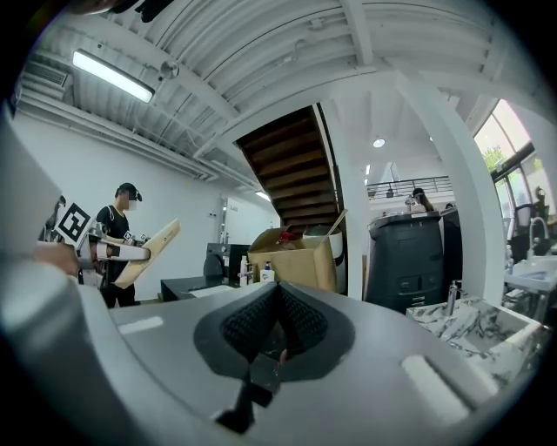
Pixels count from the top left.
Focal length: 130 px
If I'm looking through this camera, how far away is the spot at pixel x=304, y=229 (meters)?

2.883 meters from the camera.

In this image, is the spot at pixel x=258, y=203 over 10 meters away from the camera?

no

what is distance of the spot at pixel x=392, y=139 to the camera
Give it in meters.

Estimated at 3.756 meters.

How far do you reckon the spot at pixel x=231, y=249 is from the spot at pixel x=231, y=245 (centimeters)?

I get 4.8 centimeters.

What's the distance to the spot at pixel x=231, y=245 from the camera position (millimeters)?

1386 millimeters from the camera.

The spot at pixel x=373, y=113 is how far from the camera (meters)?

Close to 2.880 meters.

